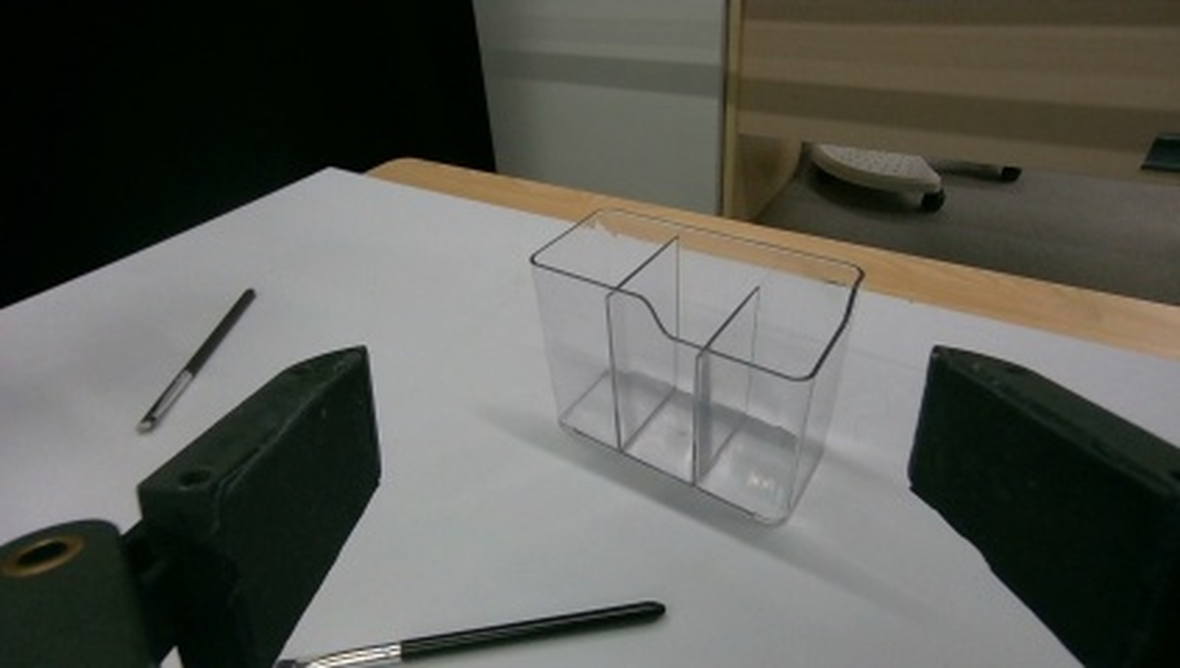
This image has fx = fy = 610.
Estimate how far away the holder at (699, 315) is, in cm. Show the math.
Real size: about 11.2 cm
Edges: (651, 466), (705, 233)
Size in pixels = sqrt((705 - 651)^2 + (466 - 233)^2) = 239 px
Depth = focal length * real size / size in pixels = 610 * 11.2 / 239 = 28.6 cm
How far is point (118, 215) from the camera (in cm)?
104.6
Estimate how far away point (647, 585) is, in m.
0.246
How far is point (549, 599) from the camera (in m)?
0.244
